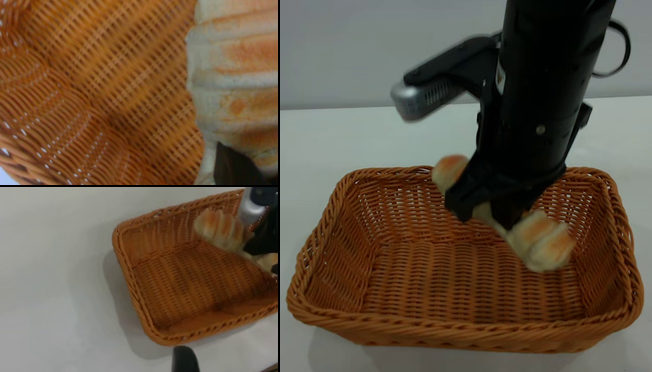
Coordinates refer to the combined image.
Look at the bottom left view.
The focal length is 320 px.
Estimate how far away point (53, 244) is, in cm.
52.5
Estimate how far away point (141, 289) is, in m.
0.517
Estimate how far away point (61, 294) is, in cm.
49.0
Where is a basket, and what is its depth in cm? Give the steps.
Position in the image: (182, 287)
Edge pixels: (184, 203), (228, 329)
Size in the image = √((228 − 184)² + (329 − 203)²) = 133 px
Physical size ≈ 20.5 cm
Depth = focal length × physical size ÷ size in the image = 320 × 20.5 ÷ 133 = 49.3 cm
